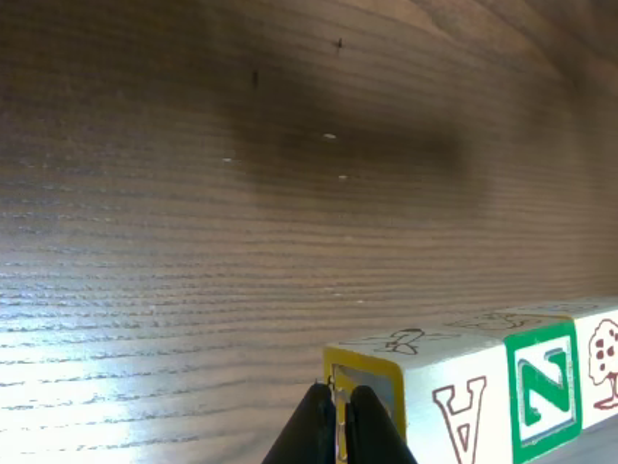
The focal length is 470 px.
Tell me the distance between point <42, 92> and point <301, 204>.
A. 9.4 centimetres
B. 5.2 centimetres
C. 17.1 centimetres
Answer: A
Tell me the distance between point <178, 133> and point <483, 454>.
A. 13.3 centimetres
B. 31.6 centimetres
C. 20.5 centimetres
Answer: A
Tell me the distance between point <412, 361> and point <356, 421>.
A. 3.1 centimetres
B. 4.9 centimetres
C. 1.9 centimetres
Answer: C
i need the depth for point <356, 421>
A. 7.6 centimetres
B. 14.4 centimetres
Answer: A
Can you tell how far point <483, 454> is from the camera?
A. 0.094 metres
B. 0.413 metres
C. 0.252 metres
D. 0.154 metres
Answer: A
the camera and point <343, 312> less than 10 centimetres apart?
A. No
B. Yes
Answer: A
